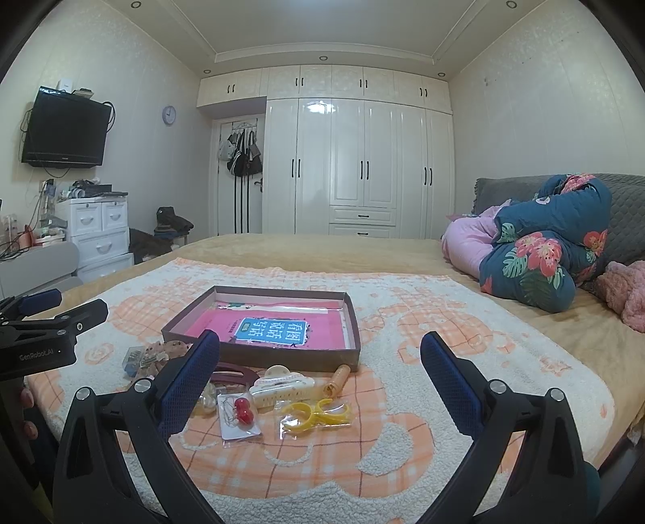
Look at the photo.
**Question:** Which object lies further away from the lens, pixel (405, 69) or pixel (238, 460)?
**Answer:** It would be pixel (405, 69).

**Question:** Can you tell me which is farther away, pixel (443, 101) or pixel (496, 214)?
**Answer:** Looks like pixel (443, 101).

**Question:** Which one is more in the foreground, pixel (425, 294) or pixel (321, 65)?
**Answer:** Pixel (425, 294) is closer to the camera.

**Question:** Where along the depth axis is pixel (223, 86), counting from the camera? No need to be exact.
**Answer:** 2.5 m, roughly.

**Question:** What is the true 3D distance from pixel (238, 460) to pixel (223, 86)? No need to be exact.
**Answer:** Just about 3.6 m.

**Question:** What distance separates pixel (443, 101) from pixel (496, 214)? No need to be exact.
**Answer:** Best guess: 2.8 m.

